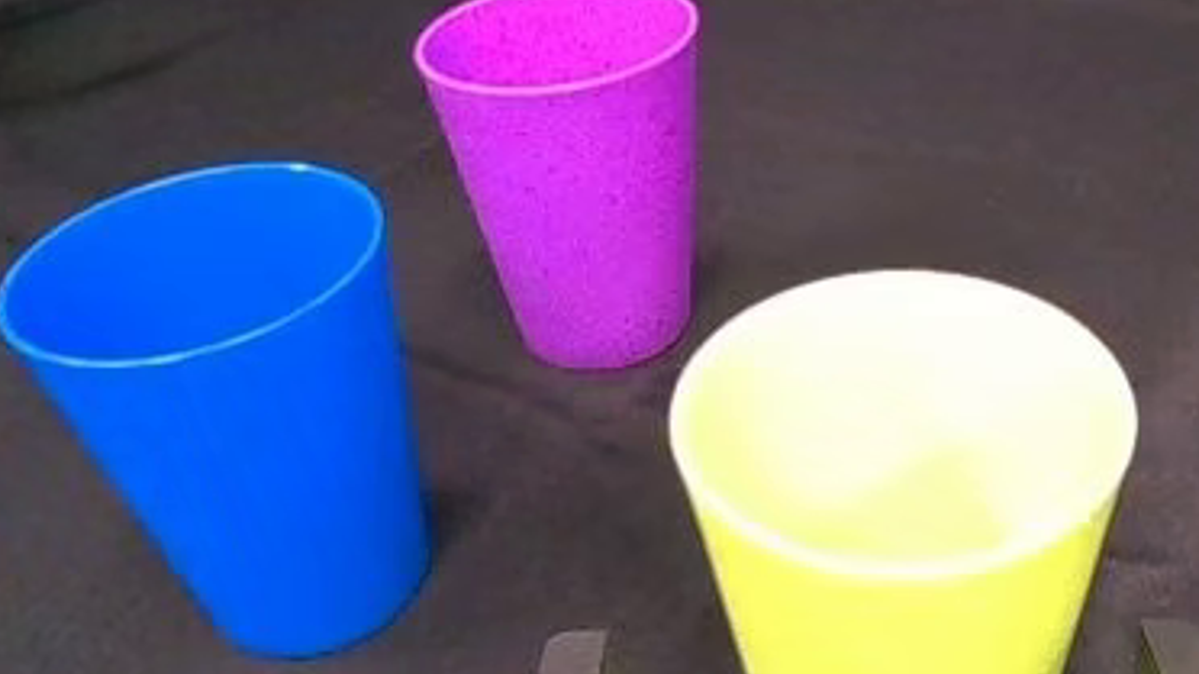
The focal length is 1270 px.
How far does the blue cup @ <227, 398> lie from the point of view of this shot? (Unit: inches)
7.8 in
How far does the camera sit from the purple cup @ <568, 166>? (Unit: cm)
27.3 cm
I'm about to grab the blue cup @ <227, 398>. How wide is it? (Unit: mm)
57 mm
